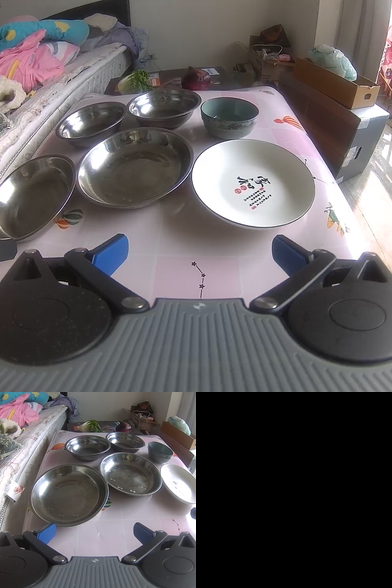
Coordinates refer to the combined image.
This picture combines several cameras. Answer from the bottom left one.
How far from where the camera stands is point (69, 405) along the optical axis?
1223mm

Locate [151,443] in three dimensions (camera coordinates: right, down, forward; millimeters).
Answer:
(232, -205, 453)

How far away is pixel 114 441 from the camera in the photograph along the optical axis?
0.502 metres

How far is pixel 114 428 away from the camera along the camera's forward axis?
806mm

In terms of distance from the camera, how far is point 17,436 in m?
0.488

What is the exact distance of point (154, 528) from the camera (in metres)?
0.258

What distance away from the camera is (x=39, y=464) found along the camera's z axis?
581mm

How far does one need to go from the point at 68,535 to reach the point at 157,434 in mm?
1277

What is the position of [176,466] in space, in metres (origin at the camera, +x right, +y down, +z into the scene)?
(0.305, -0.097, 0.386)

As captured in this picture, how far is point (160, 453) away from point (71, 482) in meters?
0.335

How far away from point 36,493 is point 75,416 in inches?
72.40

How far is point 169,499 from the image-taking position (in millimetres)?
319

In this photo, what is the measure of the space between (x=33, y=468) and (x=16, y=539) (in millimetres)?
518

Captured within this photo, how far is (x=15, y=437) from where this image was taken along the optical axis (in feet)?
1.540

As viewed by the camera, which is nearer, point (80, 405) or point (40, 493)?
point (40, 493)

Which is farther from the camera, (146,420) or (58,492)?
(146,420)

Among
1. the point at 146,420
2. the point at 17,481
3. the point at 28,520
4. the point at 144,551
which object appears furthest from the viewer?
the point at 146,420
